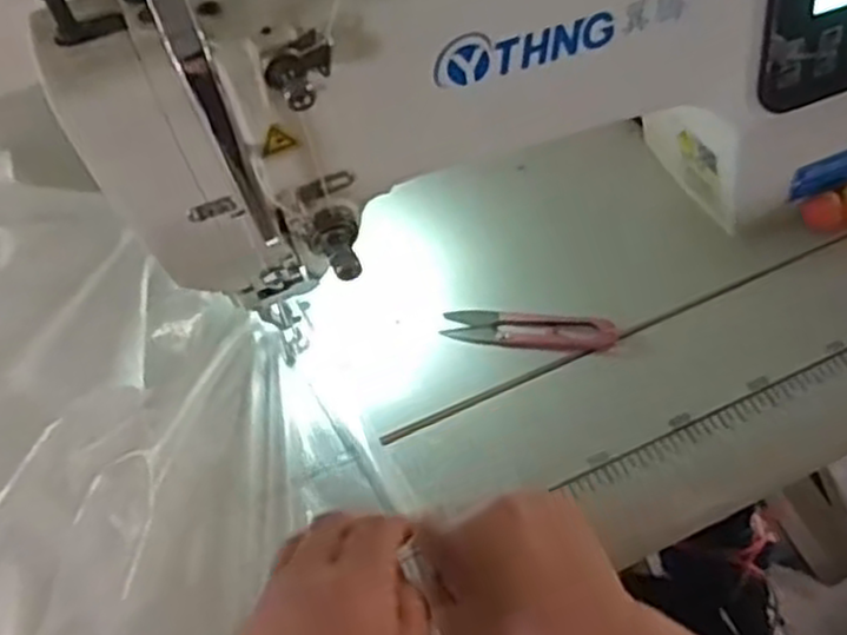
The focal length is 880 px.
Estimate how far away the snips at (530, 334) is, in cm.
51.7
